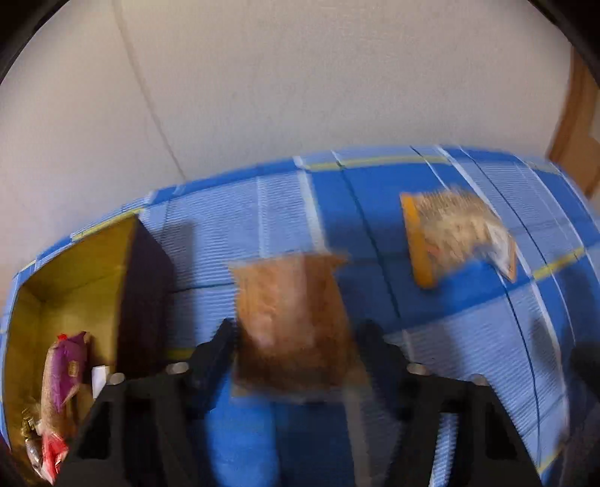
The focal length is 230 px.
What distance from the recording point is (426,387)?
6.1 cm

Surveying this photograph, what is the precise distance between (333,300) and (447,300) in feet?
0.261

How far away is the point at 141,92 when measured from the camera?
0.153 meters

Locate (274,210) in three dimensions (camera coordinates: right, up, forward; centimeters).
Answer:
(-1.9, 4.1, 18.5)

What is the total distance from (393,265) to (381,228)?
0.032 m

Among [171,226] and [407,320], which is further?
[171,226]

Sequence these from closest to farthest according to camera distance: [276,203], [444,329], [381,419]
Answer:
[381,419] → [444,329] → [276,203]

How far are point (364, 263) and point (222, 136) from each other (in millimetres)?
211

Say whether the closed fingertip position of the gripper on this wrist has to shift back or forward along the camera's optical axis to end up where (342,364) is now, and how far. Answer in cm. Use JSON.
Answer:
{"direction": "back", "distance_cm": 2.9}

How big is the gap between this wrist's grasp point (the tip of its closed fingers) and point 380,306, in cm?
5.1

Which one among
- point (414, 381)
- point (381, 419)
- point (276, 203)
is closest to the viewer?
point (414, 381)

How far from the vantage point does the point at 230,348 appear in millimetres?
94

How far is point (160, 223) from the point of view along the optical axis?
0.643ft

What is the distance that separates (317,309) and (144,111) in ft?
0.883

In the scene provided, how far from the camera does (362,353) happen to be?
9.1 centimetres

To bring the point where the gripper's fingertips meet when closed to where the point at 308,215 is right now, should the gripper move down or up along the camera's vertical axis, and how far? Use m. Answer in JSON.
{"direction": "up", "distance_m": 0.070}

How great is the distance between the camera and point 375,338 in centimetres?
9.1

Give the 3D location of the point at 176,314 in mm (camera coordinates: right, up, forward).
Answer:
(-86, -38, 144)

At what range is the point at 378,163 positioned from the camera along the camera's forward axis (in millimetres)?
206

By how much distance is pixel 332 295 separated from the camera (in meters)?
0.114

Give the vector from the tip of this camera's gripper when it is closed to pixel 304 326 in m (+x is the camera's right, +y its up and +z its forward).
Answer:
(0.004, 0.003, -0.023)

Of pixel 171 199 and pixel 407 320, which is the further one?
pixel 171 199

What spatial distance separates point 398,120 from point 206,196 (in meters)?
0.249

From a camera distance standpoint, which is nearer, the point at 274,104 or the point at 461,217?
the point at 461,217

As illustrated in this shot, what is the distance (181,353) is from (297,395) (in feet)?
0.263

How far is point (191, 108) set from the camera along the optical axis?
0.623ft

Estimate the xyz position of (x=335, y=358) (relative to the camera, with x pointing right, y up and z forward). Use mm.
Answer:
(18, -46, 102)
